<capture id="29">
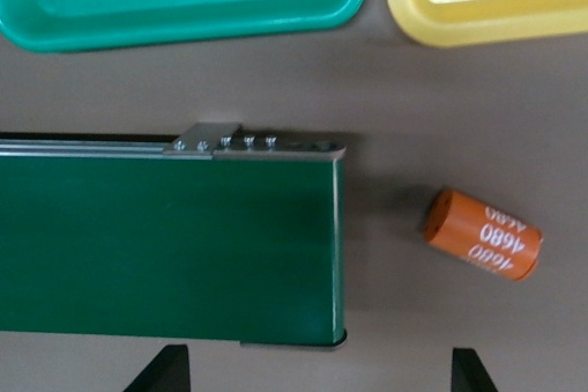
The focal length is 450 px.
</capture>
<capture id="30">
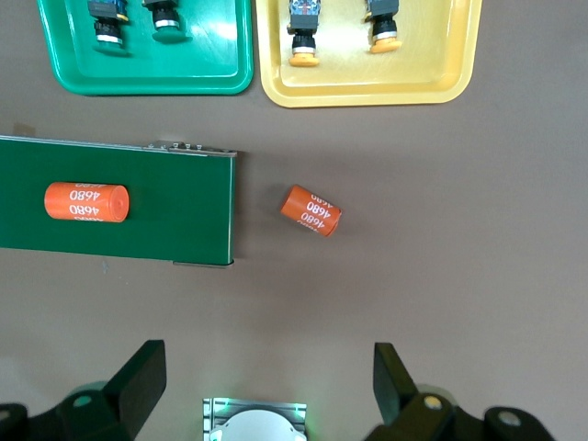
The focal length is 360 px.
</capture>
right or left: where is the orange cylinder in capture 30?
Left
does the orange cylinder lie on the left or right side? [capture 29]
Right
